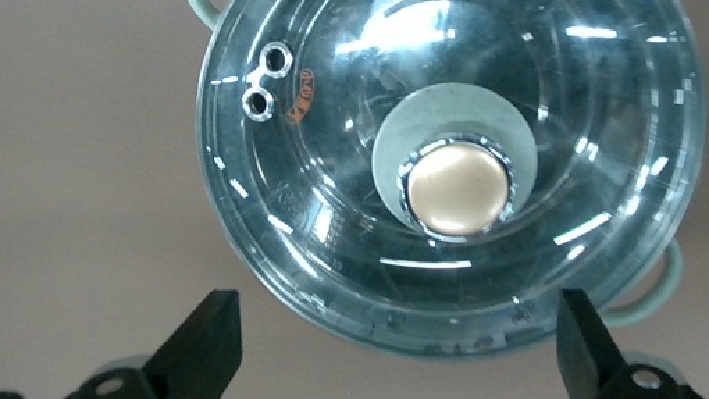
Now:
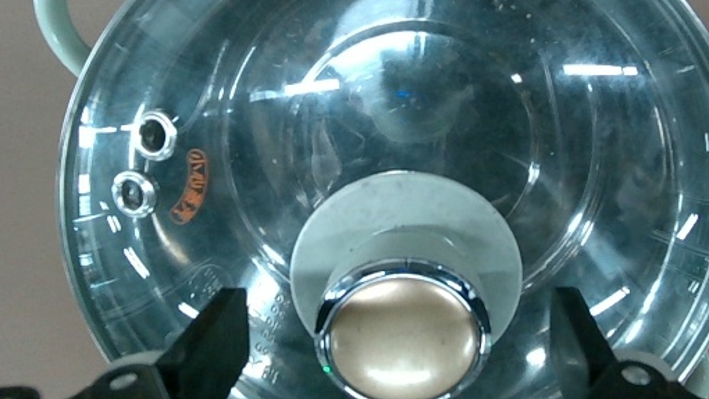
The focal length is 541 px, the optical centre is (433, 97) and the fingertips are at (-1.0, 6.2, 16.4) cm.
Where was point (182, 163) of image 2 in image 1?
[295, 80]
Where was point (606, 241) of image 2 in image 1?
[597, 165]
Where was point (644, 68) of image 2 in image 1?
[628, 25]
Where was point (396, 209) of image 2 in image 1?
[449, 109]
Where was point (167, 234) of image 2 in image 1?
[281, 134]
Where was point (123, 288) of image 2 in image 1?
[248, 185]
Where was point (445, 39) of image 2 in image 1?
[472, 6]
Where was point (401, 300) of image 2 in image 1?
[457, 161]
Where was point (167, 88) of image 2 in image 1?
[281, 28]
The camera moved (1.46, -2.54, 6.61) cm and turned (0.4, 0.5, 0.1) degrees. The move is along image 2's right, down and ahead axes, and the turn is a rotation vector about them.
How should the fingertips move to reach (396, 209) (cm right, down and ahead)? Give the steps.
Same point in image 1: (449, 109)
Lens distortion: small
Without the rotation = (449, 109) rotated by (-0.4, -0.5, -0.1) degrees = (444, 113)
Shift in y = 113 - 209 = -96 px
Pixels from centre = 113 - 97 = 16 px
Depth = (focal length * move down - pixels from centre * move ahead) / shift = (541 * (-2.54) - 16 * 6.61) / (-96) = (-1374.14 - 105.76) / (-96) = -1479.9 / (-96) = 15.4 cm
Right of the camera = (x - centre x) * depth / focal length = (396 - 433) * 15.4 / 541 = -1.1 cm
Down from the camera = (y - centre y) * depth / focal length = (209 - 97) * 15.4 / 541 = 3.2 cm
Offset = (right, down, depth) - fingertips = (-1.1, 3.2, 15.4) - (-1.0, 6.2, 16.4) = (-0.1, -3.0, -1.0) cm
Would closing now pinch that exact spot? no
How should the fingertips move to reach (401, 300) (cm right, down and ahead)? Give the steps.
Same point in image 1: (457, 161)
Lens distortion: small
Without the rotation = (457, 161) rotated by (-0.4, -0.5, -0.1) degrees = (452, 165)
Shift in y = 165 - 300 = -135 px
Pixels from centre = 165 - 97 = 68 px
Depth = (focal length * move down - pixels from centre * move ahead) / shift = (541 * (-2.54) - 68 * 6.61) / (-135) = (-1374.14 - 449.48) / (-135) = -1823.62 / (-135) = 13.5 cm
Right of the camera = (x - centre x) * depth / focal length = (401 - 433) * 13.5 / 541 = -0.8 cm
Down from the camera = (y - centre y) * depth / focal length = (300 - 97) * 13.5 / 541 = 5.1 cm
Offset = (right, down, depth) - fingertips = (-0.8, 5.1, 13.5) - (-1.0, 6.2, 16.4) = (0.2, -1.1, -2.9) cm
Would closing now pinch that exact spot? maybe
